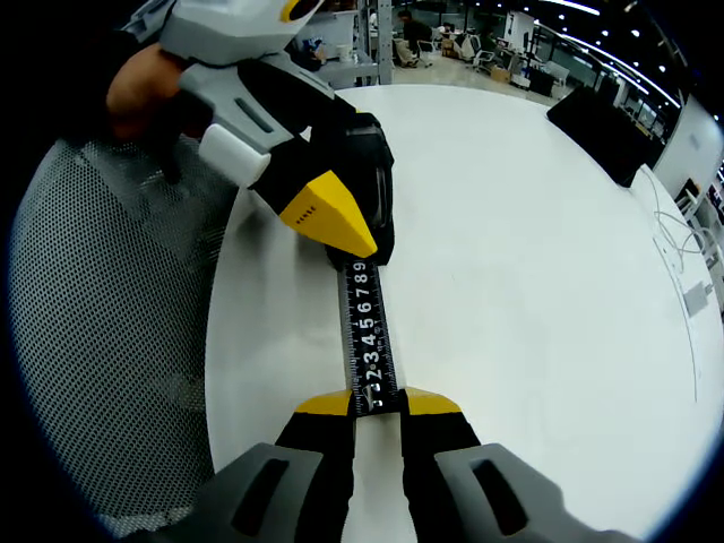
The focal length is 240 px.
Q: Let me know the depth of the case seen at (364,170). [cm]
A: Roughly 11.6 cm.
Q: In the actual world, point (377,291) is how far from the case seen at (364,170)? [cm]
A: Roughly 7.3 cm.
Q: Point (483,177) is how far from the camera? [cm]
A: Roughly 21.5 cm.
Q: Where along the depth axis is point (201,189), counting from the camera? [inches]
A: Roughly 7.5 in.
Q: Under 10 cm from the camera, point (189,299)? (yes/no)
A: No.
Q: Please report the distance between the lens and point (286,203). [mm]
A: Roughly 99 mm.
